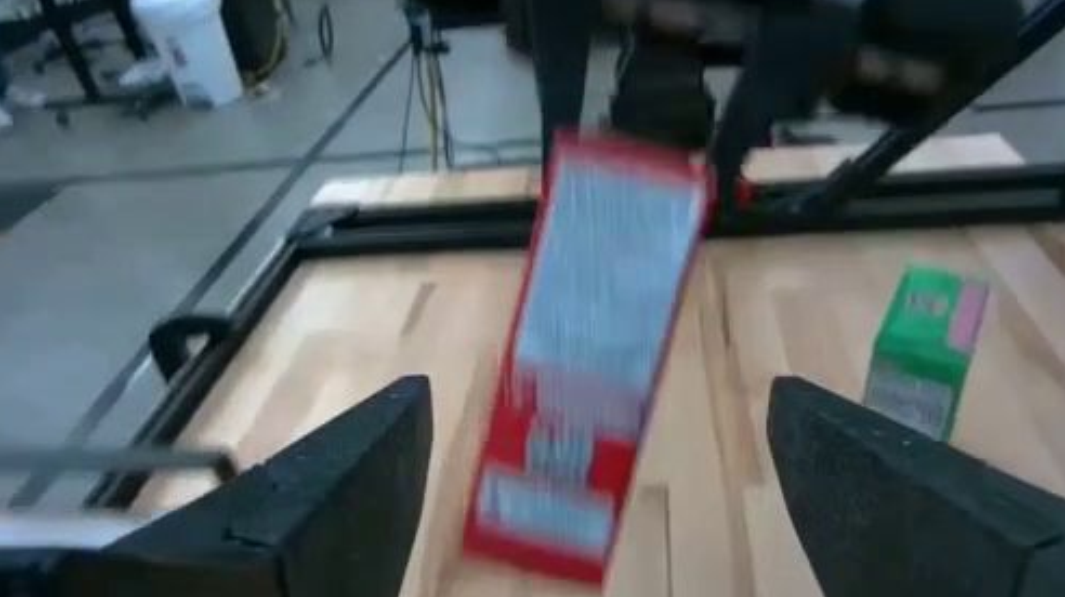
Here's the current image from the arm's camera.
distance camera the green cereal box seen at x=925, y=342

roughly 12.8 inches

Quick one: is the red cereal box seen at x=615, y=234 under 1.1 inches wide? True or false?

false

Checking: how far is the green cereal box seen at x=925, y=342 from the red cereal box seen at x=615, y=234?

roughly 8.8 inches

